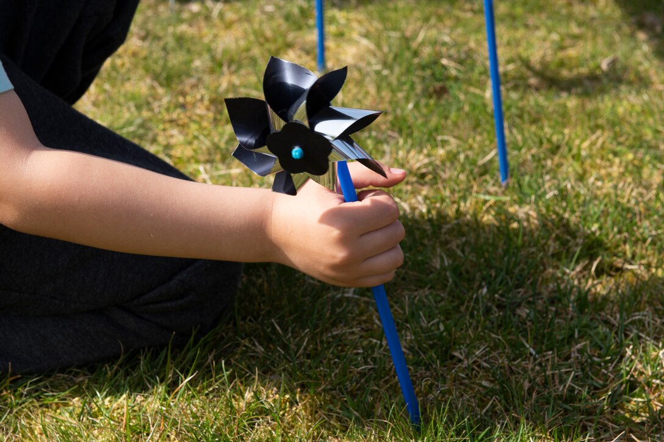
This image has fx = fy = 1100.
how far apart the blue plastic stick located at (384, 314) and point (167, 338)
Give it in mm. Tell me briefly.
About 201 mm.
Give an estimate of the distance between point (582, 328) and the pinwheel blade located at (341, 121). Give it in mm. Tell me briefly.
Around 306 mm, point to point.
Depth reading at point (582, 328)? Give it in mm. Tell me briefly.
Maybe 833 mm.
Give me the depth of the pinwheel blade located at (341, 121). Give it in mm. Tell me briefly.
631 mm from the camera.
